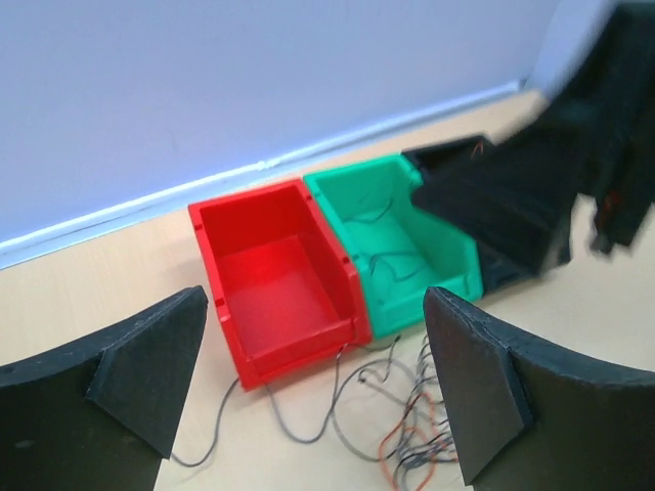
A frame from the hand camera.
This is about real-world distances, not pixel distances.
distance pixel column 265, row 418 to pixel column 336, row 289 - 13 cm
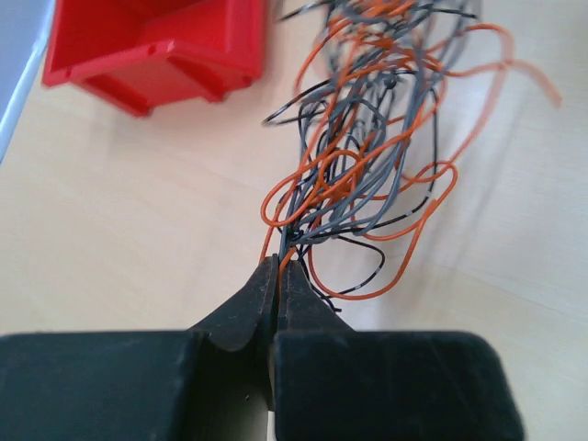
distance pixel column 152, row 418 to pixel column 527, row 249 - 23 cm
